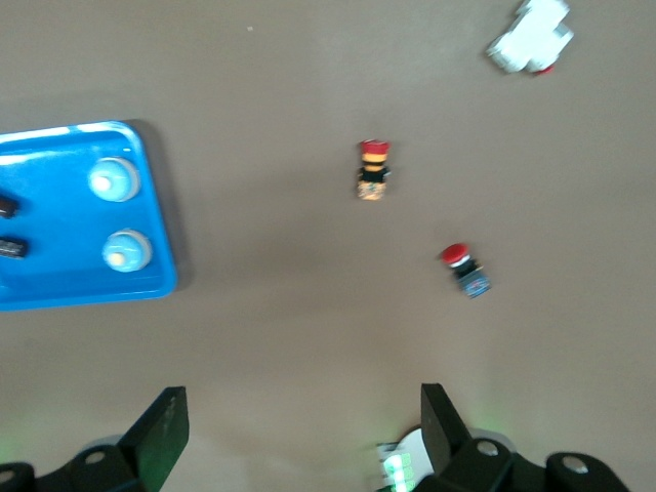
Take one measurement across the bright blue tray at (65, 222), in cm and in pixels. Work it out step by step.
True size: about 26.5 cm
Opposite edges: (72, 126), (89, 302)
Size in the image = sqrt((89 - 72)^2 + (302 - 126)^2) = 177 px
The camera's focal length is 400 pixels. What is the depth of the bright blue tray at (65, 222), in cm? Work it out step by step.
Distance = focal length * true size / size in the image = 400 * 26.5 / 177 = 59.9 cm
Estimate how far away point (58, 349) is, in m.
0.687
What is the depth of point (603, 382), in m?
0.650
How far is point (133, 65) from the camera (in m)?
0.528
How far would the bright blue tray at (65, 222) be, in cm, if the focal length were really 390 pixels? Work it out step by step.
Distance = focal length * true size / size in the image = 390 * 26.5 / 177 = 58.4 cm
